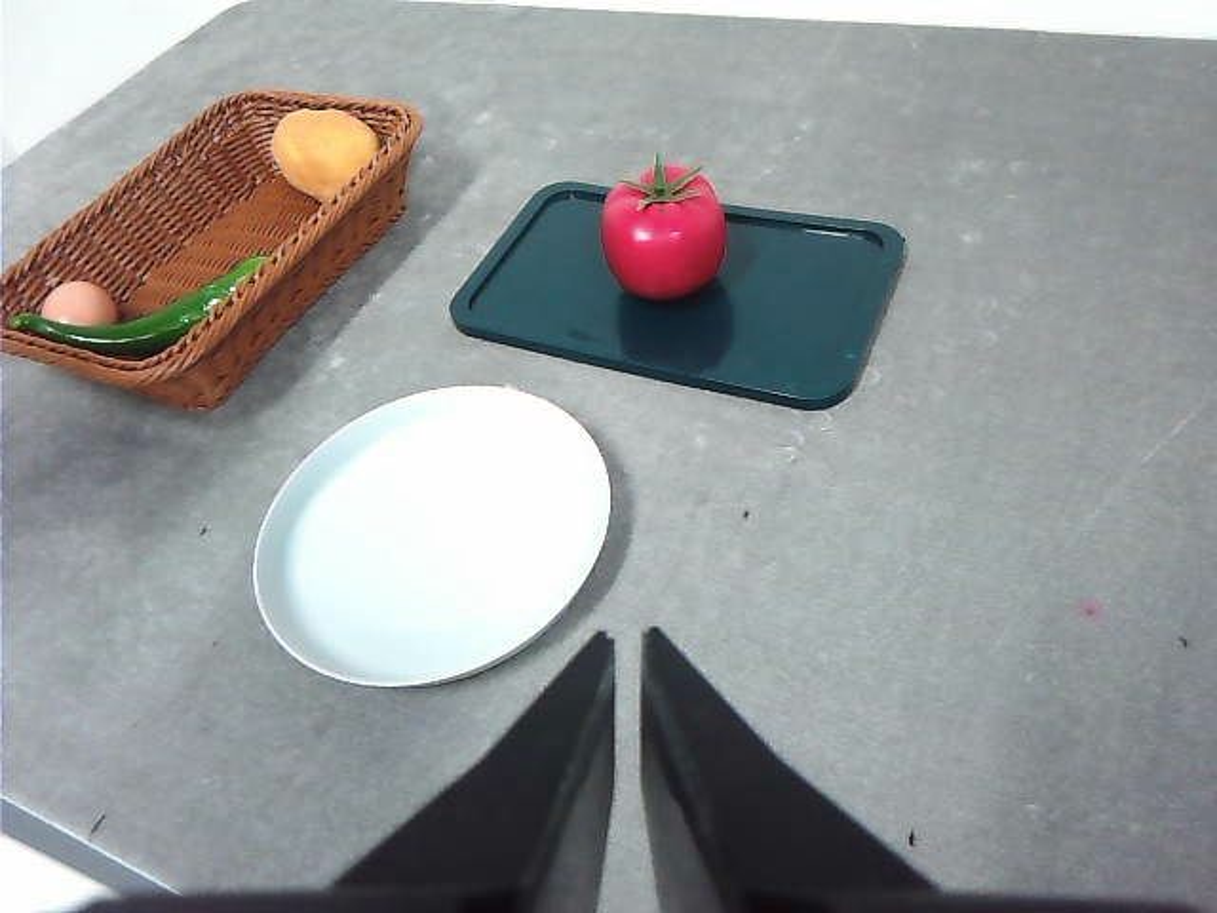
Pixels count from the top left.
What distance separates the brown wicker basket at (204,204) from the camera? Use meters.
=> 0.659
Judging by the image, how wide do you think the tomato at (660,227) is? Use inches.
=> 3.0
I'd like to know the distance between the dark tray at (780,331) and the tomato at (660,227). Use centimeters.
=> 9.5
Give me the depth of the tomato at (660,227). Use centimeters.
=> 49.8
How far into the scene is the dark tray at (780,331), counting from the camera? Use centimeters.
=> 51.5
